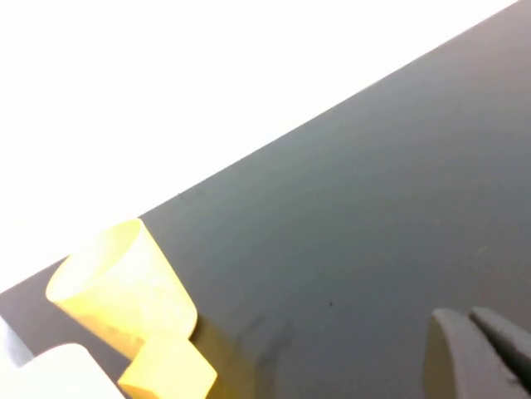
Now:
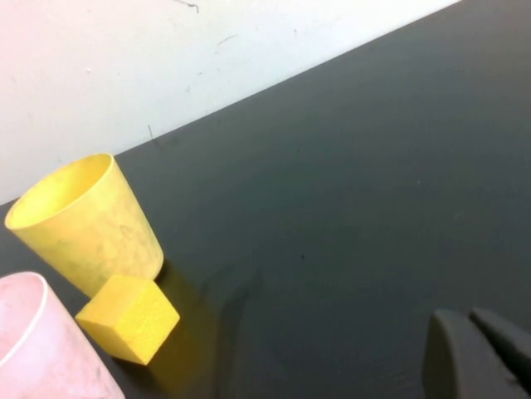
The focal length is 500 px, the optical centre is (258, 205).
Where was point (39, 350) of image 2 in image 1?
out of view
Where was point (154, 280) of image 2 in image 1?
[189, 339]
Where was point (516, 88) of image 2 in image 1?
[525, 115]
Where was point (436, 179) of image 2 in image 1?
[455, 214]
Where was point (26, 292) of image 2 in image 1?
[70, 364]
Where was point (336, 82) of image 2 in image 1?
[349, 124]
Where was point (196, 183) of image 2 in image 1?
[222, 235]
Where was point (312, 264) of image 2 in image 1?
[340, 310]
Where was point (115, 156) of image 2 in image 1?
[145, 214]
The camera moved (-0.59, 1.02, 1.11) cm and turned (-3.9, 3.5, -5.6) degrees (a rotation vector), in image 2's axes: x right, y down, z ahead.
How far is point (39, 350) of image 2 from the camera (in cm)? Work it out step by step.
Match in image 1: out of view, so can't triangulate
Estimated depth ≈ 19.8 cm
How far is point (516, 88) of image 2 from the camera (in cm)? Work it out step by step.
Match in image 1: (525, 115)
Lens distortion: small
With the camera's turn undone = (525, 115) rotated by (3.9, -3.5, 5.6) degrees = (499, 107)
Shift in y = 107 − 88 = 19 px
Pixels from centre = 107 − 205 = -98 px
Depth = (focal length × move down − pixels from centre × move ahead) ÷ shift = (500 × 1.02 − (-98) × 1.11) ÷ 19 = (510 − (-108.78)) ÷ 19 = 618.78 ÷ 19 = 32.6 cm
